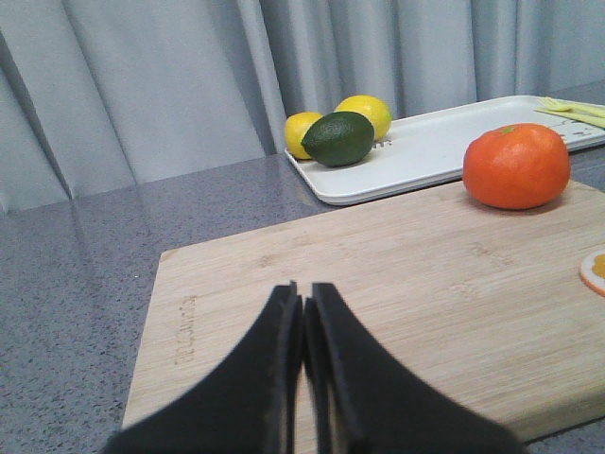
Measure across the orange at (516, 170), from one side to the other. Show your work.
True size ≈ 6.0 cm
Edge pixels: (516, 124), (516, 208)
Size in the image = 208 - 124 = 84 px
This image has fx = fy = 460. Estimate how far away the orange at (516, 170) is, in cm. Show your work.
Distance from the camera = focal length * true size / size in the image = 460 * 6.0 / 84 = 32.9 cm
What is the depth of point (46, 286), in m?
0.40
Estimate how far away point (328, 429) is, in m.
0.08
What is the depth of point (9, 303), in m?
0.38
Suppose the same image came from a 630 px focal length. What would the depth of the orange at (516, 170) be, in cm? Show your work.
Distance from the camera = focal length * true size / size in the image = 630 * 6.0 / 84 = 45.0 cm
